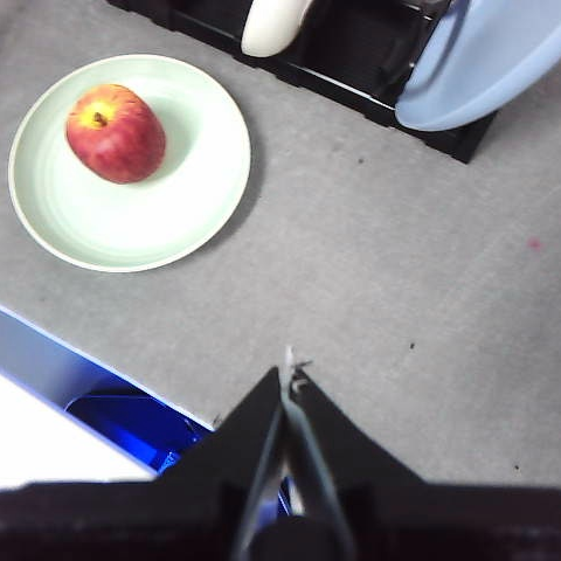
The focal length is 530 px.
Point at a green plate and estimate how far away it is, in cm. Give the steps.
Location: (99, 224)
Opposite edges: (9, 163), (249, 163)
Span in the image = 249 - 9 = 240 px
Physical span: about 19.9 cm
Depth = focal length * physical span / span in the image = 530 * 19.9 / 240 = 43.9 cm
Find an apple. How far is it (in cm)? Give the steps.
Location: (116, 134)
Opposite edges: (87, 165), (146, 105)
Span in the image = sqrt((146 - 87)^2 + (165 - 105)^2) = 84 px
Physical span: about 6.5 cm
Depth = focal length * physical span / span in the image = 530 * 6.5 / 84 = 41.0 cm
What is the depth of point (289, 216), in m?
0.450
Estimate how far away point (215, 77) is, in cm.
49.0
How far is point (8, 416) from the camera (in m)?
0.407
